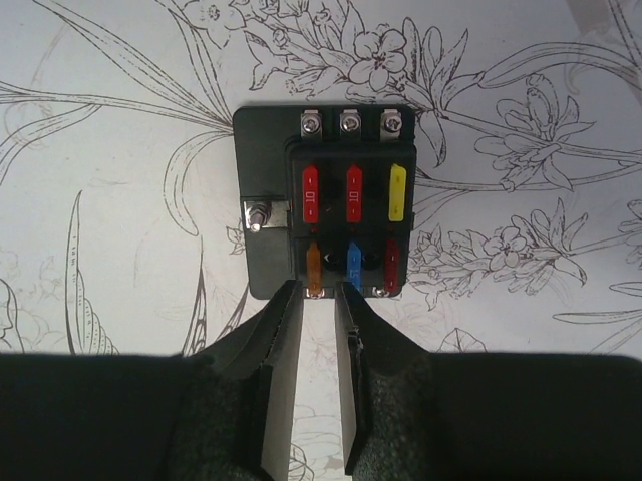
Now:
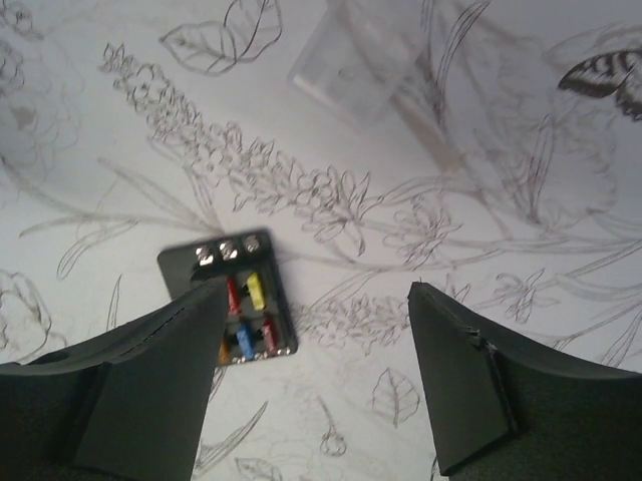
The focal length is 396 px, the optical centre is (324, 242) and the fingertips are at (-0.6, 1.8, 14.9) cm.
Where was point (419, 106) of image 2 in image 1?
out of view
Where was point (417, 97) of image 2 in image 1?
out of view
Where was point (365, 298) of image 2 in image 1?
[438, 230]
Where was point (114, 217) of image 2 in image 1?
[63, 98]
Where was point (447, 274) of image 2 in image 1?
[559, 198]
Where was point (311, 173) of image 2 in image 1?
[376, 30]
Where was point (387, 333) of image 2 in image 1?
[462, 280]
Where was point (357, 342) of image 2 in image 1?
[420, 292]
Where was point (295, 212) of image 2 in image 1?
[347, 95]
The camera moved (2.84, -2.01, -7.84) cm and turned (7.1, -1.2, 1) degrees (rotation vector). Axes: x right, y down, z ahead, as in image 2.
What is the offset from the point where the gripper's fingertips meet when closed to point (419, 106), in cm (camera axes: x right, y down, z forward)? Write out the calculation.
Match in image 1: out of view, so can't triangulate
Depth ≈ 21.8 cm
Right of the camera = (x - centre x) · depth / focal length = (419 - 324) · 21.8 / 396 = 5.2 cm
Down from the camera = (y - centre y) · depth / focal length = (106 - 242) · 21.8 / 396 = -7.5 cm
From the fingertips = (right, down, depth) - fingertips = (5.2, -7.5, 21.8) - (-0.6, 1.8, 14.9) = (5.8, -9.3, 6.9) cm
Between the fingers? no
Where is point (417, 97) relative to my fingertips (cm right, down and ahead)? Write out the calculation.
Match in image 1: out of view, so can't triangulate
Depth ≈ 21.7 cm
Right of the camera = (x - centre x) · depth / focal length = (417 - 324) · 21.7 / 396 = 5.1 cm
Down from the camera = (y - centre y) · depth / focal length = (97 - 242) · 21.7 / 396 = -7.9 cm
From the fingertips = (right, down, depth) - fingertips = (5.1, -7.9, 21.7) - (-0.6, 1.8, 14.9) = (5.7, -9.7, 6.8) cm
Between the fingers? no
